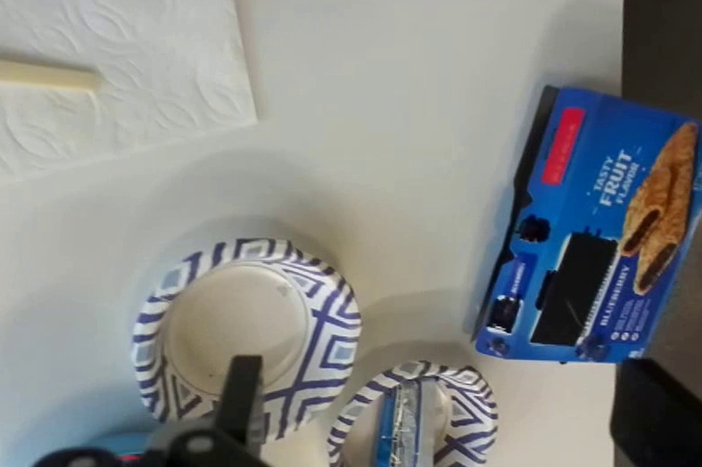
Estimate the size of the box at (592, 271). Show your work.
Real span ~ 19.1 cm
Endpoints: (567, 361), (639, 105)
Span in pixels = sqrt((639 - 567)**2 + (361 - 105)**2) = 266 px
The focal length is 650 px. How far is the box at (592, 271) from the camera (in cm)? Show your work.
Depth = focal length * real span / span in pixels = 650 * 19.1 / 266 = 46.7 cm
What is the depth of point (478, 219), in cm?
48.3
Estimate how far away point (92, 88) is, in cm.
36.1
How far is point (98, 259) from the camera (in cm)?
40.0
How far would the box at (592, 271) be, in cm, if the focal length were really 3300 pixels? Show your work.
Depth = focal length * real span / span in pixels = 3300 * 19.1 / 266 = 237.0 cm
